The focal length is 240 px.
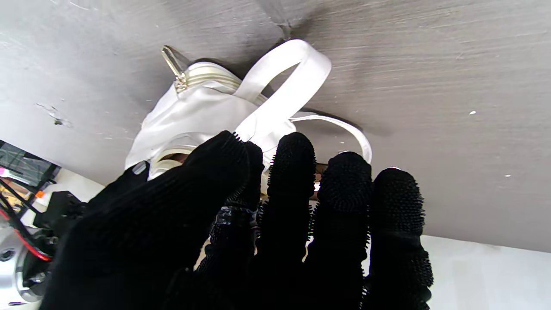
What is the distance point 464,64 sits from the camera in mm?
163

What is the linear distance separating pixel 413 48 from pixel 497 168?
197 millimetres

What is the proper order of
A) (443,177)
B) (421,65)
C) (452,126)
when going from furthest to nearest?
(443,177) → (452,126) → (421,65)

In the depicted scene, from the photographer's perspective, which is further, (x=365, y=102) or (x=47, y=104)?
(x=47, y=104)

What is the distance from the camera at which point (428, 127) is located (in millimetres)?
226

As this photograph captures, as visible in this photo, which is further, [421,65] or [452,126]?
[452,126]

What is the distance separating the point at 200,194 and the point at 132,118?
37.1cm

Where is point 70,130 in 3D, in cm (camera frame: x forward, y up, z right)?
(50.2, 7.4, -42.8)

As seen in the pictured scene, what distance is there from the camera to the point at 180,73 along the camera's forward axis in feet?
0.761

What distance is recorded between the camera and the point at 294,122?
0.273 meters

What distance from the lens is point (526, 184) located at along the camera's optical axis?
0.266m

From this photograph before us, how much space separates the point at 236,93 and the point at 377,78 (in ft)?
0.403

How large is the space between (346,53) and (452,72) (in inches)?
3.04

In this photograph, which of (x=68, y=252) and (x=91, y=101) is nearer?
(x=68, y=252)

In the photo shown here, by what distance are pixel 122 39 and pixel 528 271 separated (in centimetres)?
73.9

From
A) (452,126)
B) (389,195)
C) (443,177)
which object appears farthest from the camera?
(443,177)

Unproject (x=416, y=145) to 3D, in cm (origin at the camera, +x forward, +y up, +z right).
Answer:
(25.4, 2.1, 16.0)

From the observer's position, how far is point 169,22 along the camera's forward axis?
0.194 meters

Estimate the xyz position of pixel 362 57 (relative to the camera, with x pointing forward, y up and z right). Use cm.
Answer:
(17.8, 8.1, 7.0)

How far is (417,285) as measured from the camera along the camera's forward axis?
3.50 inches

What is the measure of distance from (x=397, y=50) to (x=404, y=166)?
178 mm

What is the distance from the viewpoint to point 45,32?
0.243 m

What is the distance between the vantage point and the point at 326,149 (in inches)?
12.11
